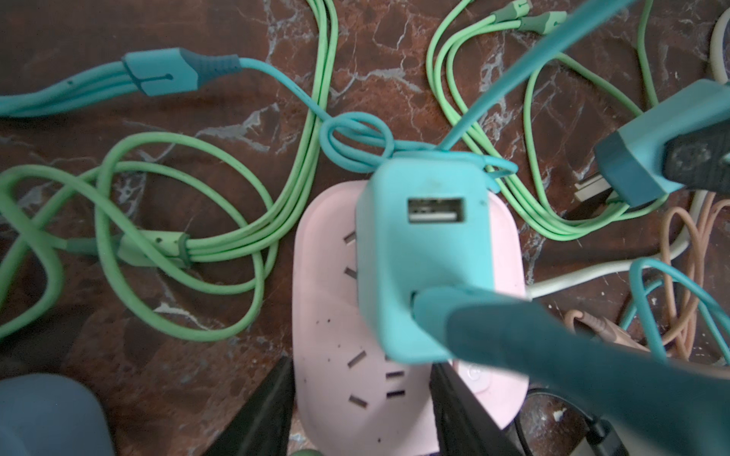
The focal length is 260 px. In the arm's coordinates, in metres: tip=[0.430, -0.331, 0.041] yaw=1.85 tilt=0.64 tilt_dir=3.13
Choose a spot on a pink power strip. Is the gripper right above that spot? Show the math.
Pink power strip: at (363, 398)
Spot straight below the gripper: (361, 375)
Offset right in the picture ≈ 0.000 m
Offset up in the picture ≈ -0.006 m
Picture right, in the arm's axes = (cos(yaw), sin(yaw)) = (cos(1.85), sin(1.85)) = (-0.276, 0.961)
Picture up, in the arm's axes = (-sin(yaw), cos(yaw)) = (-0.961, -0.276)
Move = offset right · picture right + offset up · picture up = 0.000 · (-0.276, 0.961) + (-0.006) · (-0.961, -0.276) = (0.006, 0.002) m
Goal = tip + move = (0.430, -0.331) + (0.006, 0.002) = (0.436, -0.329) m
Distance to move = √(0.006² + 0.002²) = 0.006 m
Lined up (within 0.02 m)? 0.006 < 0.02, so yes
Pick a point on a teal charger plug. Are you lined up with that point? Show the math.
Teal charger plug: at (422, 212)
Spot straight below the gripper: (361, 375)
Offset right in the picture ≈ 0.002 m
Offset up in the picture ≈ 0.047 m
Picture right, in the arm's axes = (cos(yaw), sin(yaw)) = (cos(1.85), sin(1.85)) = (-0.276, 0.961)
Picture up, in the arm's axes = (-sin(yaw), cos(yaw)) = (-0.961, -0.276)
Move = offset right · picture right + offset up · picture up = 0.002 · (-0.276, 0.961) + 0.047 · (-0.961, -0.276) = (-0.046, -0.011) m
Goal = tip + move = (0.430, -0.331) + (-0.046, -0.011) = (0.384, -0.342) m
Distance to move = √((-0.046)² + (-0.011)²) = 0.047 m
Lined up (within 0.02 m)? 0.047 ≥ 0.02, so no
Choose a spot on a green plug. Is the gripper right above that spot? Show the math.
Green plug: at (541, 24)
Spot straight below the gripper: (361, 375)
Offset right in the picture ≈ 0.119 m
Offset up in the picture ≈ 0.176 m
Picture right, in the arm's axes = (cos(yaw), sin(yaw)) = (cos(1.85), sin(1.85)) = (-0.276, 0.961)
Picture up, in the arm's axes = (-sin(yaw), cos(yaw)) = (-0.961, -0.276)
Move = offset right · picture right + offset up · picture up = 0.119 · (-0.276, 0.961) + 0.176 · (-0.961, -0.276) = (-0.202, 0.066) m
Goal = tip + move = (0.430, -0.331) + (-0.202, 0.066) = (0.228, -0.265) m
Distance to move = √((-0.202)² + 0.066²) = 0.213 m
Lined up (within 0.02 m)? 0.213 ≥ 0.02, so no
